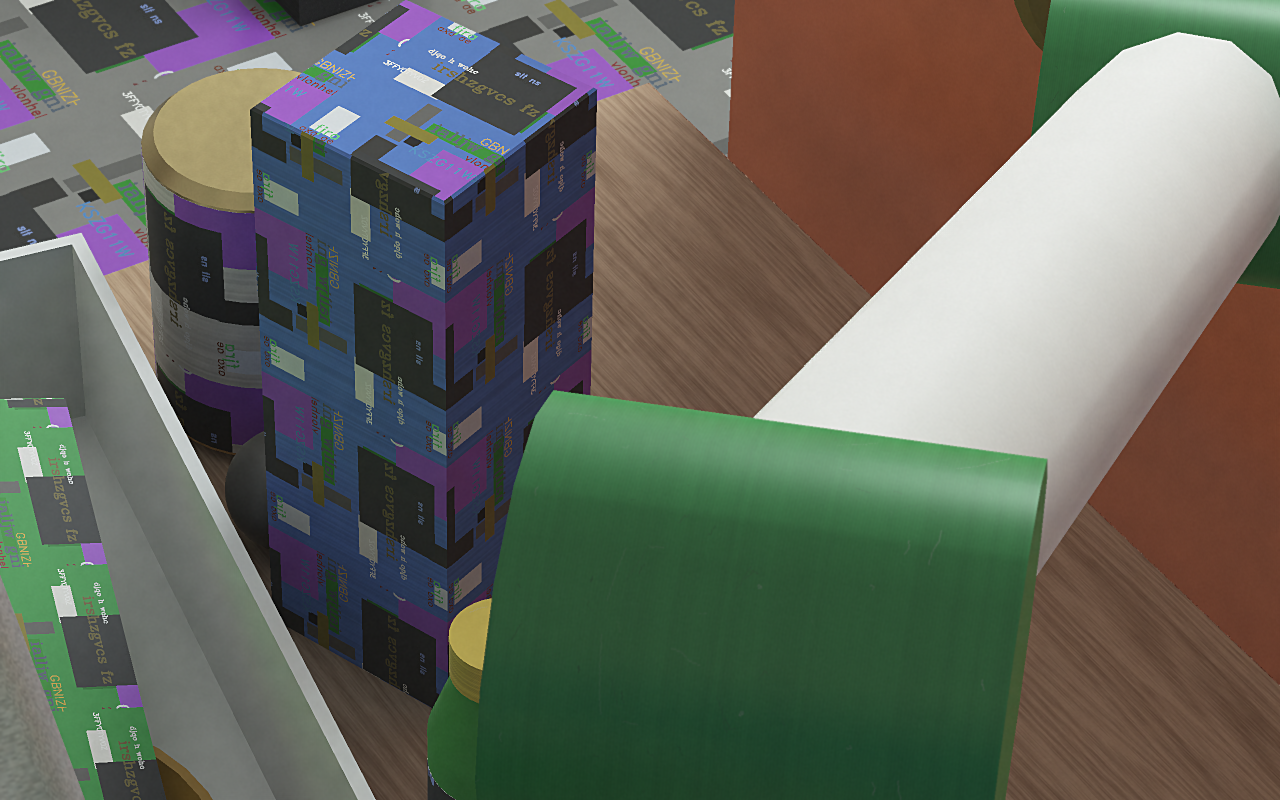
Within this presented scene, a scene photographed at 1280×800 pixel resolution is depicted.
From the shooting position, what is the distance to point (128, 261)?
9.515 feet

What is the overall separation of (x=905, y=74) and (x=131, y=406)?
318 mm

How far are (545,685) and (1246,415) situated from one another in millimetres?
850

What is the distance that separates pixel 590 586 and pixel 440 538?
2.333ft

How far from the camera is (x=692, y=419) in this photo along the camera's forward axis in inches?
22.01

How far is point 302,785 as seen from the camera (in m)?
1.221

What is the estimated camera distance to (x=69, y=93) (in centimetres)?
304.6

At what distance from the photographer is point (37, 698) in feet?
1.760

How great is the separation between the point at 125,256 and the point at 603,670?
7.867 feet

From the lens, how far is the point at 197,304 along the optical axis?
134.0 centimetres

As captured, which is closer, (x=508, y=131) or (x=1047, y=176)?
(x=1047, y=176)

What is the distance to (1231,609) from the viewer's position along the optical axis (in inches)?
55.44

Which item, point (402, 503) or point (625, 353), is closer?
point (402, 503)

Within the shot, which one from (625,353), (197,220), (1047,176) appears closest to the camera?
(1047,176)

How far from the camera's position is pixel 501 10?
3138 millimetres

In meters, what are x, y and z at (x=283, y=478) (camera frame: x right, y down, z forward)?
(-0.108, 0.024, 1.279)

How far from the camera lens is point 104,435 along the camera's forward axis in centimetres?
137.0

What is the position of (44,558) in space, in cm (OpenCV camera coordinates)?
(-17.5, 4.7, 124.2)

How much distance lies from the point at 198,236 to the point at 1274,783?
0.373m

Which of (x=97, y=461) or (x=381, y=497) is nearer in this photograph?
(x=381, y=497)

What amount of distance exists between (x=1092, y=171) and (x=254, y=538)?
63.8cm

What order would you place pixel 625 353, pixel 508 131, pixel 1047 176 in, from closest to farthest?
pixel 1047 176
pixel 508 131
pixel 625 353

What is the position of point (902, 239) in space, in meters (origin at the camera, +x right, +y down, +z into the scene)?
(0.094, -0.058, 1.515)
